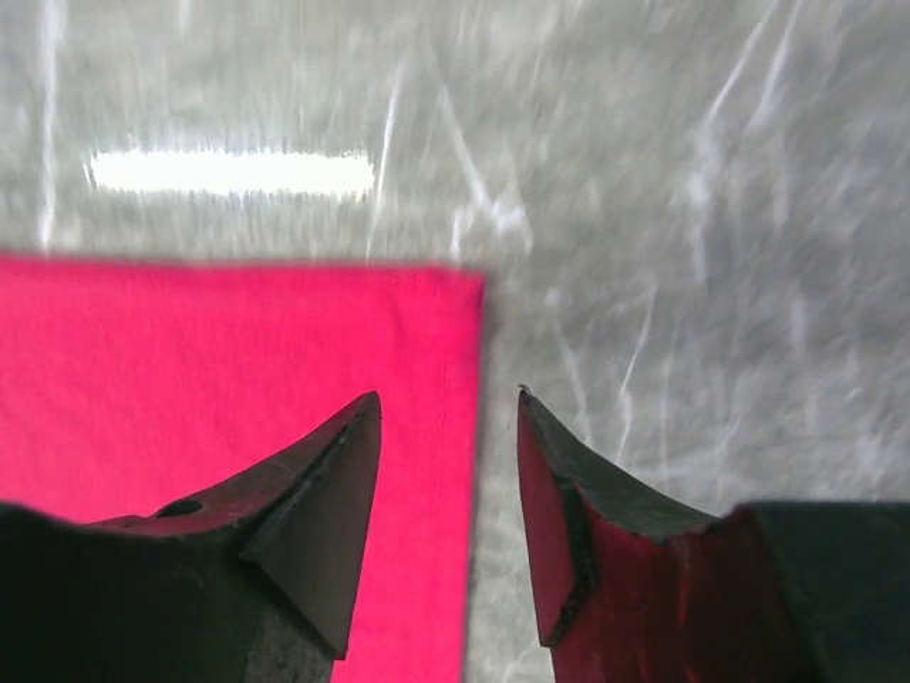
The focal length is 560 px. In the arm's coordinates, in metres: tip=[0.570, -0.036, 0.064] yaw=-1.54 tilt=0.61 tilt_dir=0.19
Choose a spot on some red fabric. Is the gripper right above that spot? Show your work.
Red fabric: pixel (152, 380)
Spot straight below the gripper: (467, 357)
Offset right in the picture ≈ -0.119 m
Offset up in the picture ≈ -0.013 m
Picture right, in the arm's axes = (cos(yaw), sin(yaw)) = (cos(-1.54), sin(-1.54)) = (0.031, -1.000)
Picture up, in the arm's axes = (-sin(yaw), cos(yaw)) = (1.000, 0.031)
Move = offset right × picture right + offset up × picture up = -0.119 × (0.031, -1.000) + (-0.013) × (1.000, 0.031) = (-0.017, 0.119) m
Target = tip + move = (0.570, -0.036) + (-0.017, 0.119) = (0.553, 0.083) m
Distance to move = √((-0.017)² + 0.119²) = 0.120 m
Lined up (within 0.02 m)? 0.120 ≥ 0.02, so no
